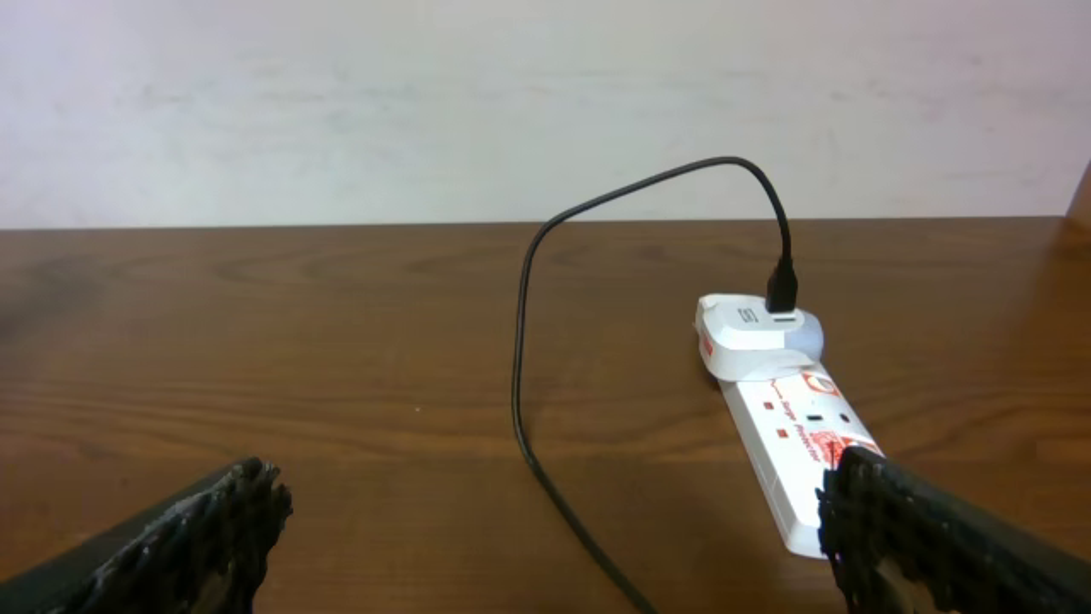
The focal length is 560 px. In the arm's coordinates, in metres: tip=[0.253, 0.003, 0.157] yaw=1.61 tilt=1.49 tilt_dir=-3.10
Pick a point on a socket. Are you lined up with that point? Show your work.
Socket: pixel (802, 434)
Where the gripper would land, going straight down: below the picture
Error right in the picture ≈ 0.133 m
Error up in the picture ≈ 0.157 m
Picture right, in the arm's axes = (cos(yaw), sin(yaw)) = (cos(1.61), sin(1.61)) = (-0.039, 0.999)
Picture up, in the arm's axes = (-sin(yaw), cos(yaw)) = (-0.999, -0.039)
Move = error right · picture right + error up · picture up = 0.133 · (-0.039, 0.999) + 0.157 · (-0.999, -0.039) = (-0.162, 0.127) m
Goal = tip + move = (0.253, 0.003) + (-0.162, 0.127) = (0.091, 0.130) m
Distance to move = √((-0.162)² + 0.127²) = 0.206 m
Lined up (within 0.02 m)? 0.206 ≥ 0.02, so no
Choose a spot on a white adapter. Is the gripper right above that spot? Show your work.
White adapter: pixel (740, 328)
Where the gripper would land, going straight down: below the picture
Error right in the picture ≈ 0.116 m
Error up in the picture ≈ 0.218 m
Picture right, in the arm's axes = (cos(yaw), sin(yaw)) = (cos(1.61), sin(1.61)) = (-0.039, 0.999)
Picture up, in the arm's axes = (-sin(yaw), cos(yaw)) = (-0.999, -0.039)
Move = error right · picture right + error up · picture up = 0.116 · (-0.039, 0.999) + 0.218 · (-0.999, -0.039) = (-0.222, 0.107) m
Goal = tip + move = (0.253, 0.003) + (-0.222, 0.107) = (0.031, 0.110) m
Distance to move = √((-0.222)² + 0.107²) = 0.246 m
Lined up (within 0.02 m)? 0.246 ≥ 0.02, so no
